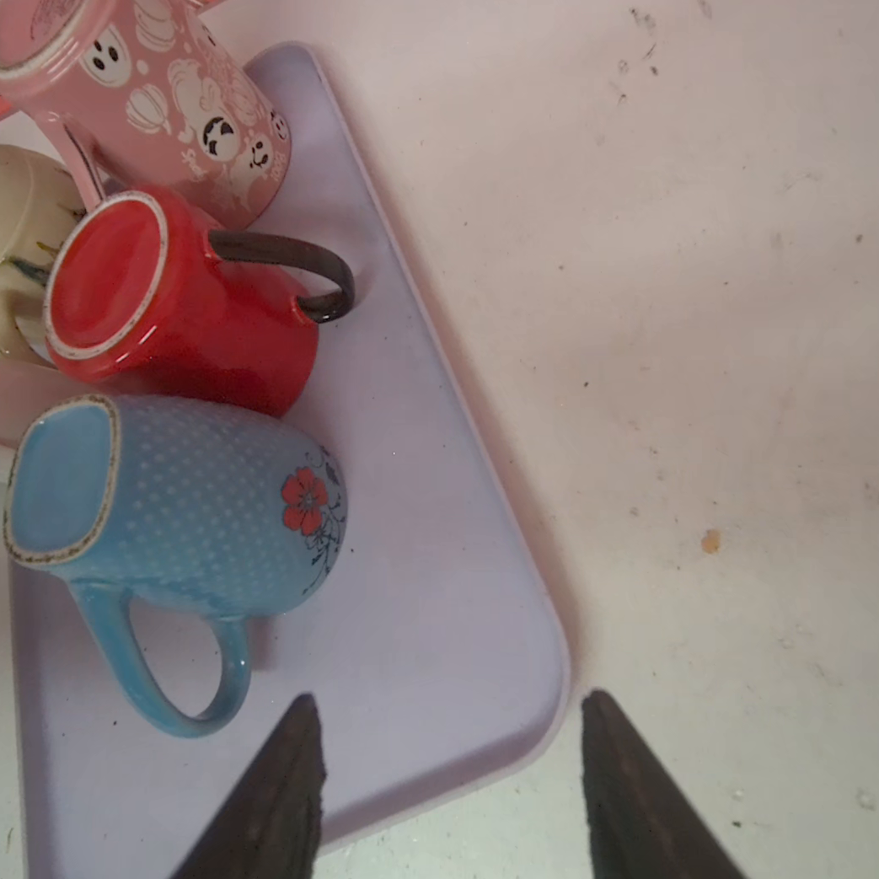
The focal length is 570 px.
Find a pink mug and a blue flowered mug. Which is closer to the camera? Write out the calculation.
Pink mug: at (104, 56), depth ≈ 23.5 cm
Blue flowered mug: at (178, 502), depth ≈ 18.0 cm
Comparison: 18.0 < 23.5
Closer to the camera: blue flowered mug
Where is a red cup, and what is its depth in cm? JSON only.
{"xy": [178, 313], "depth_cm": 21.9}
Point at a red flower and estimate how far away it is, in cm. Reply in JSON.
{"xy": [301, 492], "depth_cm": 22.3}
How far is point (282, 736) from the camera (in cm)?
8.3
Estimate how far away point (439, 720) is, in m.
0.213
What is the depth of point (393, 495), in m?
0.245
